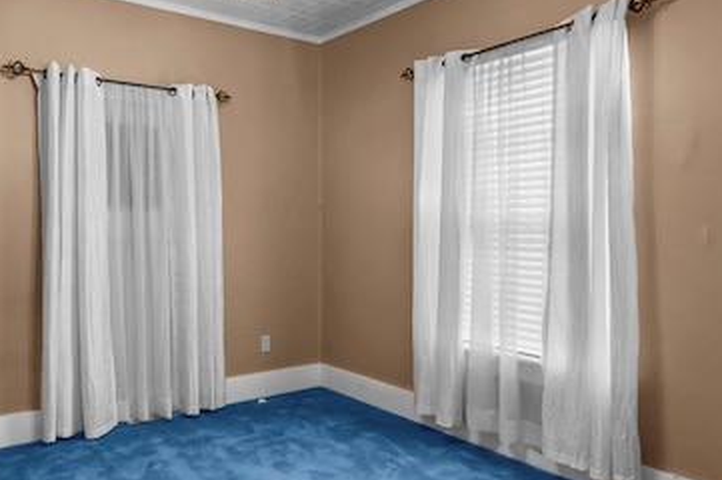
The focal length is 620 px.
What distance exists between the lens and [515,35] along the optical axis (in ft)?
11.3

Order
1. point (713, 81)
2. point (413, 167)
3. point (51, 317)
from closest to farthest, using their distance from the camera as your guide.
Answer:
point (713, 81)
point (51, 317)
point (413, 167)

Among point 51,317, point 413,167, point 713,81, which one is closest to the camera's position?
point 713,81

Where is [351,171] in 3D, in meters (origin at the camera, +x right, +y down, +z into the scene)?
(-0.09, -0.50, 4.49)

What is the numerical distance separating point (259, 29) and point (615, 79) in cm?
250

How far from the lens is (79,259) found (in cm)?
337

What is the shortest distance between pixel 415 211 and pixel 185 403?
1.89 metres

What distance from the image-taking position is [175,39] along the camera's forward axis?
3.95 m

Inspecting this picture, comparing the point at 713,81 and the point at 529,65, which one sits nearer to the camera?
the point at 713,81

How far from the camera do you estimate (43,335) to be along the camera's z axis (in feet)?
10.8

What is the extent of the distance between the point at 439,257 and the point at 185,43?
217cm

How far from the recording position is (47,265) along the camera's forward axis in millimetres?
3257

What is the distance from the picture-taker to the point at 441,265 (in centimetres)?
368

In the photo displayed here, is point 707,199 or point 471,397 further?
point 471,397

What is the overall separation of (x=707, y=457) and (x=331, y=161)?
2886mm

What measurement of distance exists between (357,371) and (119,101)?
8.05 feet

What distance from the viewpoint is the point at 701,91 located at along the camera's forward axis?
2.77m

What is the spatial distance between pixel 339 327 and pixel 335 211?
86cm

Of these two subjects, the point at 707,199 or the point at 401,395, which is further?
the point at 401,395

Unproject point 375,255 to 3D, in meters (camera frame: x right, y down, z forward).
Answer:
(0.08, 0.10, 4.35)

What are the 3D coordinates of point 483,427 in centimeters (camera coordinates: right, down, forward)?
(63, 100, 351)

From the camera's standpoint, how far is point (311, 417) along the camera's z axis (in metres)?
4.00

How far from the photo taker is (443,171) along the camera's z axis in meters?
3.66
